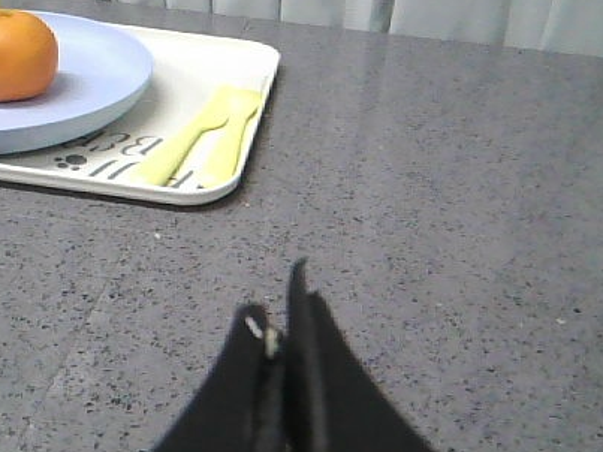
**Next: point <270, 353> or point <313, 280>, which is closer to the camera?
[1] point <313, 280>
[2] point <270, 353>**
2

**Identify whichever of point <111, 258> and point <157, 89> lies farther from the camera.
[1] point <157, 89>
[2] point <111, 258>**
1

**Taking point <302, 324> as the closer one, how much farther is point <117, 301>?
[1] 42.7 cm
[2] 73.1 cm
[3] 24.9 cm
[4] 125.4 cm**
3

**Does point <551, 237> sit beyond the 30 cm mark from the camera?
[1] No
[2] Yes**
2

